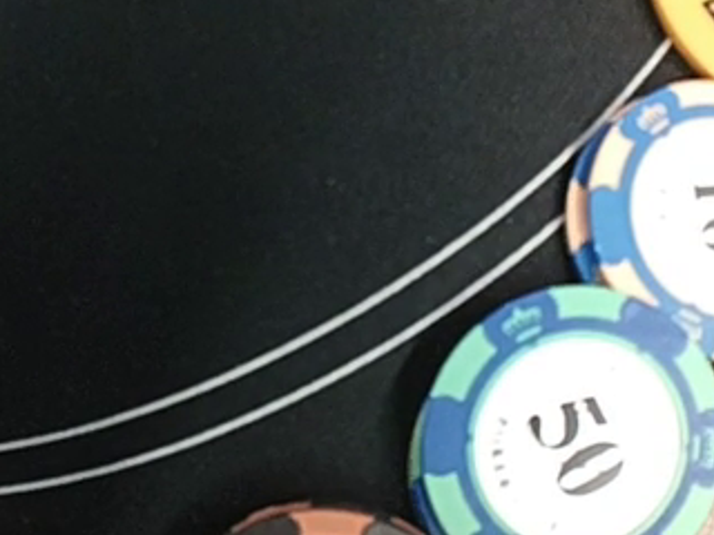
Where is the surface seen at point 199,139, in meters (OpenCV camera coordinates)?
(-0.024, -0.019, 0.111)

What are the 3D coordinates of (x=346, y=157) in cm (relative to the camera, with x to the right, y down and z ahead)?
(-0.1, -1.6, 10.9)

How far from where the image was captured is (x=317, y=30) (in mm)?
113

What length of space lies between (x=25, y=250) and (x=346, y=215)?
2.02 inches

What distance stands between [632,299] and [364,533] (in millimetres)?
44

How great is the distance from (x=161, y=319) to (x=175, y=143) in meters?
0.027

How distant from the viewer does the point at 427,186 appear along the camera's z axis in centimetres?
10.7

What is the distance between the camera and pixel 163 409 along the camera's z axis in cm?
10.4

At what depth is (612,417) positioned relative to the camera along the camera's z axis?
89mm

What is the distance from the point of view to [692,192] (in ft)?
0.315

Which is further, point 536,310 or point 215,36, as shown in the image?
point 215,36

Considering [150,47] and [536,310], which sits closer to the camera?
[536,310]

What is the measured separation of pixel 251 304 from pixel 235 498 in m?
0.028

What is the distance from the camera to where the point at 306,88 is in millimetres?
111

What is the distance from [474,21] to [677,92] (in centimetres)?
3.3

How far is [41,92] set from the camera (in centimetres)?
11.6

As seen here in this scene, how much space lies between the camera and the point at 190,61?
11.4 cm

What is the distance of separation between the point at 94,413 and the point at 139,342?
0.013m

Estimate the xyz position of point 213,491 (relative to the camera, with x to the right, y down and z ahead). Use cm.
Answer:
(-2.0, 3.2, 10.2)

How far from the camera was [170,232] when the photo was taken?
10.9cm
